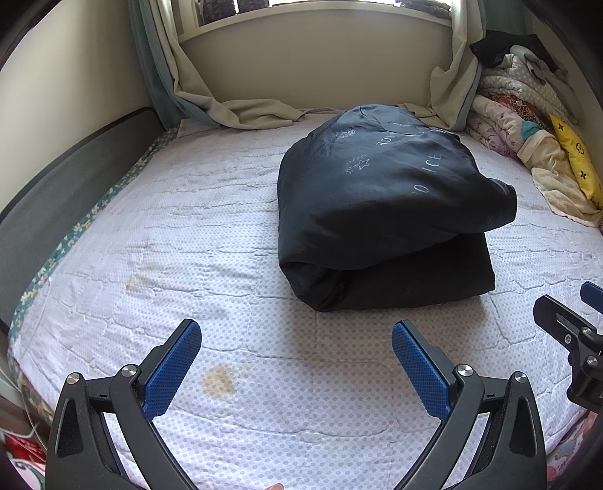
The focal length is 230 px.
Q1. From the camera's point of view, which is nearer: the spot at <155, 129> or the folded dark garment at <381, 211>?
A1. the folded dark garment at <381, 211>

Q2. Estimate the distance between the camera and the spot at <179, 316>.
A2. 24.9 cm

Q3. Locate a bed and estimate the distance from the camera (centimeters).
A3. <170, 234>, 37.5 cm

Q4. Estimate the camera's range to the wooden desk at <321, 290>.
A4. wooden desk not found

